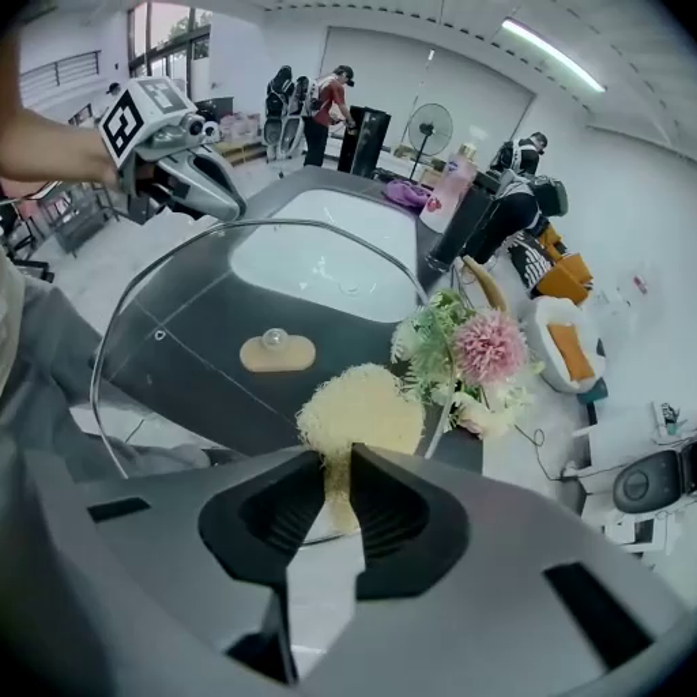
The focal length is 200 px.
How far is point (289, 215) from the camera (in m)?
0.38
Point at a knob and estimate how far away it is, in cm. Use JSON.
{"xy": [274, 353], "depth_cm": 20.1}
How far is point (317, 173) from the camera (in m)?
0.53
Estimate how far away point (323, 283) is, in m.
0.28
